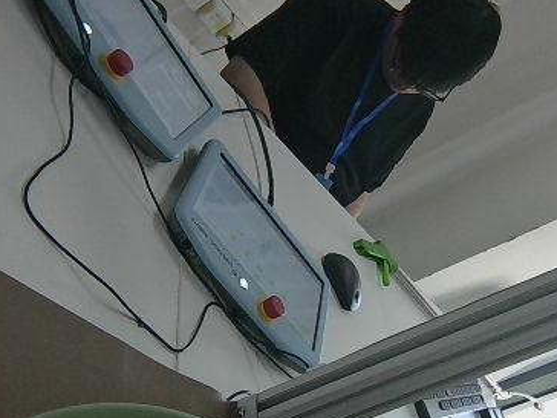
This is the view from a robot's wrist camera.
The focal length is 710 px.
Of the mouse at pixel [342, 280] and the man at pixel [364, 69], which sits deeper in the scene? the man
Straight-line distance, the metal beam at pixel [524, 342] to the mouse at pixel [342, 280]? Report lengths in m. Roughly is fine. 0.69 meters
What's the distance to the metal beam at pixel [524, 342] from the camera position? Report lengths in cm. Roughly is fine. 51 centimeters
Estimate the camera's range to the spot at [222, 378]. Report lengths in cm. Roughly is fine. 81 centimeters
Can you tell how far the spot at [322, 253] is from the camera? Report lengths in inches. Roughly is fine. 49 inches
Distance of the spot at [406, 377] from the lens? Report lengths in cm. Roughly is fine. 55 centimeters
